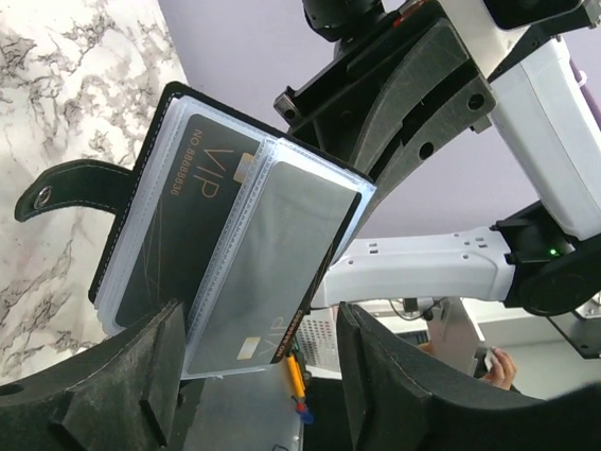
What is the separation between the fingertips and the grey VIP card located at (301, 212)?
approx 0.040 m

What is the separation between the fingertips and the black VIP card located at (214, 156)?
approx 0.057 m

